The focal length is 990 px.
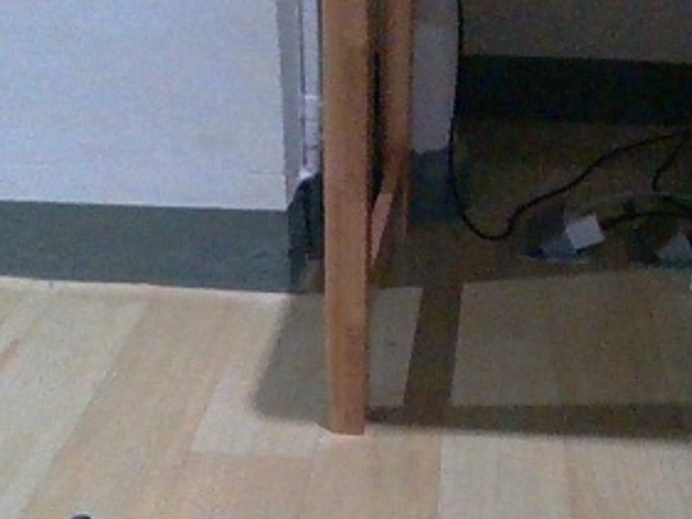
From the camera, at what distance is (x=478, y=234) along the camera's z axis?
1.391 meters

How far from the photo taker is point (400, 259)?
131.9 cm

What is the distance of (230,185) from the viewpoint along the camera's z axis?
1.246 m

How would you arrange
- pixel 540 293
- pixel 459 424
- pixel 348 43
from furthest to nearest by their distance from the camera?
pixel 540 293
pixel 459 424
pixel 348 43

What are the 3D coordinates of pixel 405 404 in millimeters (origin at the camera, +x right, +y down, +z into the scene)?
(62, 151, 1008)

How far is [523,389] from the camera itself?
103.2 centimetres

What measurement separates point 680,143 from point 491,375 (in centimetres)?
85.2

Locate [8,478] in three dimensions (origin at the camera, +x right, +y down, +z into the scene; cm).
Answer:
(-31.0, 20.2, 90.8)

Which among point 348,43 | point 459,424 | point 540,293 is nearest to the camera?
point 348,43

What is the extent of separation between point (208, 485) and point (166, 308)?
35.8 centimetres

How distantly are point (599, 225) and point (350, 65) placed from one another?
0.700 m

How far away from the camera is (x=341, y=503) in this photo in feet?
2.856

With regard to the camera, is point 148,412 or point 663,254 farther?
point 663,254

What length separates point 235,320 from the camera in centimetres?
117.9

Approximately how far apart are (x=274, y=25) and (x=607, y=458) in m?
0.611

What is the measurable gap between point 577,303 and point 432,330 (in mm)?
196

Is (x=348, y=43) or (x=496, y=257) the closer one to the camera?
(x=348, y=43)

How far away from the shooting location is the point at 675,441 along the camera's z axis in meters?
0.941

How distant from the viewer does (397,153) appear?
4.420ft

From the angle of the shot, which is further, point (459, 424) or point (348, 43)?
point (459, 424)

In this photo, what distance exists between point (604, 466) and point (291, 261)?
0.518 metres

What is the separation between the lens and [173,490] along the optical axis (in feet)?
2.916

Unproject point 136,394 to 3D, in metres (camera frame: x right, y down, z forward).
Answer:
(-0.218, 0.143, 1.034)
